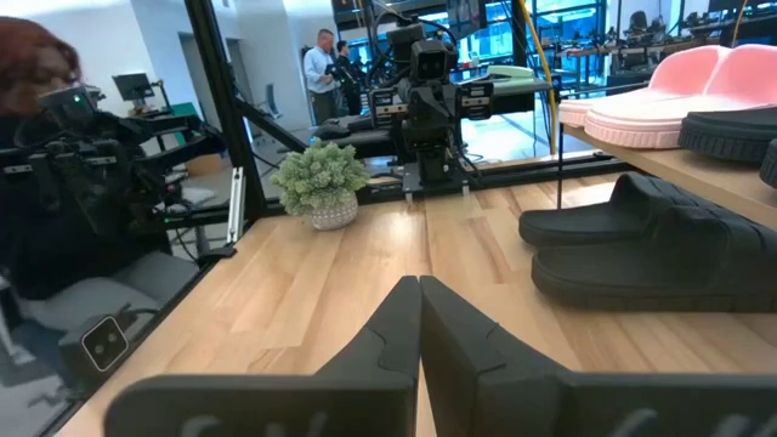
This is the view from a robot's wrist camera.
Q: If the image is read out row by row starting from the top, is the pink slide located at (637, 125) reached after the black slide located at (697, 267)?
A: no
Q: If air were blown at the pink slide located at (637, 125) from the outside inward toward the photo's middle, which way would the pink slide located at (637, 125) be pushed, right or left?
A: left
